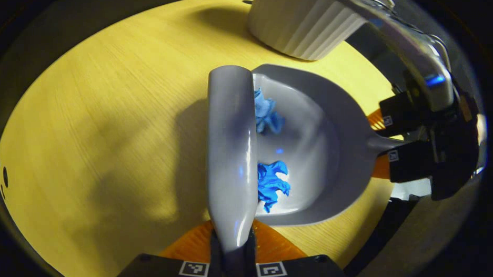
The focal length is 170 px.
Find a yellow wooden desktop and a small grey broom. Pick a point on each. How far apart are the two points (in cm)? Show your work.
Yellow wooden desktop: at (108, 135), depth ≈ 17.3 cm
Small grey broom: at (231, 151), depth ≈ 10.6 cm
Offset across the image ≈ 16.2 cm
Depth offset = 17.3 - 10.6 = 6.7 cm
Straight-line distance = sqrt(offset across the image^2 + depth offset^2) = sqrt(16.2^2 + 6.7^2) = 17.5 cm
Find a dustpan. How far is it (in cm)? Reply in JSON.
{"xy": [319, 146], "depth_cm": 20.0}
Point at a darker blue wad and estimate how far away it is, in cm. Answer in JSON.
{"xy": [271, 183], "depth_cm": 17.4}
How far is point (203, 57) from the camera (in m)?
0.227
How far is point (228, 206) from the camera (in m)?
0.099
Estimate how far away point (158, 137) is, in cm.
18.3
